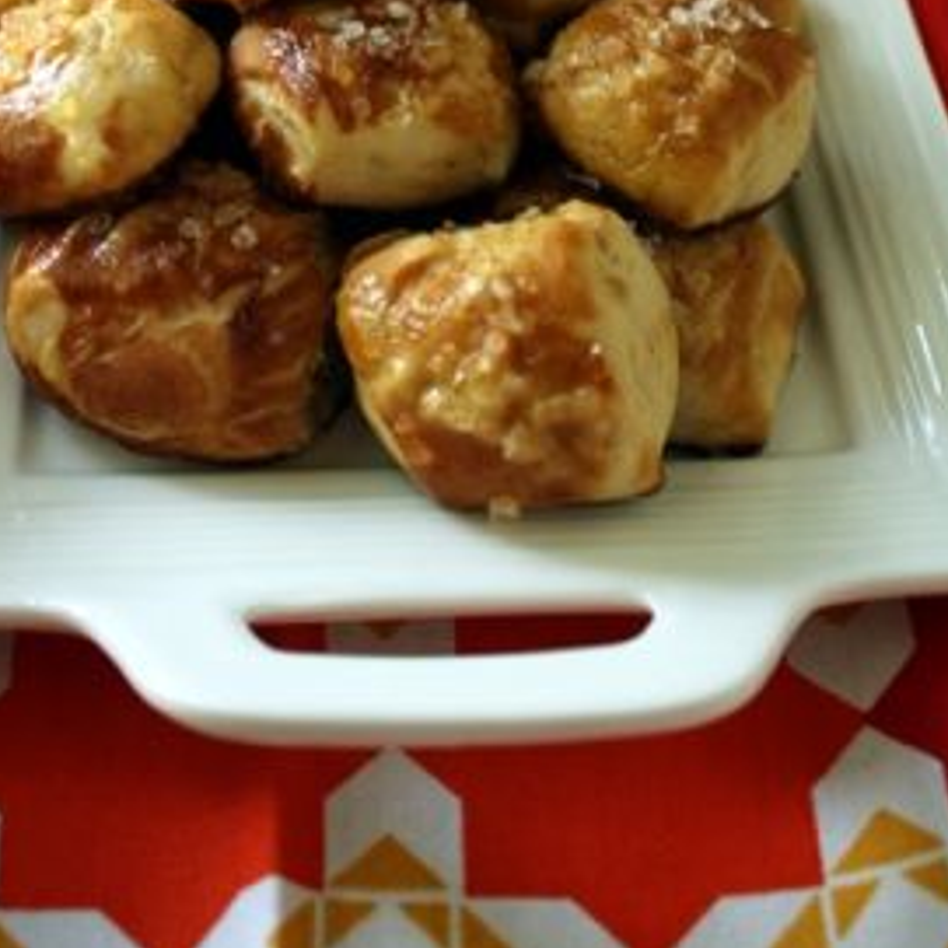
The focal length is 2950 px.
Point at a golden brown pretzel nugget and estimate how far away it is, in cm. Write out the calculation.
Location: (515, 358)
Edges: (337, 313), (673, 400)
Size in the image = sqrt((673 - 337)**2 + (400 - 313)**2) = 347 px
Actual size ~ 4.7 cm
Depth = focal length * actual size / size in the image = 2950 * 4.7 / 347 = 40.0 cm
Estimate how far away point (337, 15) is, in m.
0.43
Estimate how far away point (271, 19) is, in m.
0.43
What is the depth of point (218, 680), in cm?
38.4
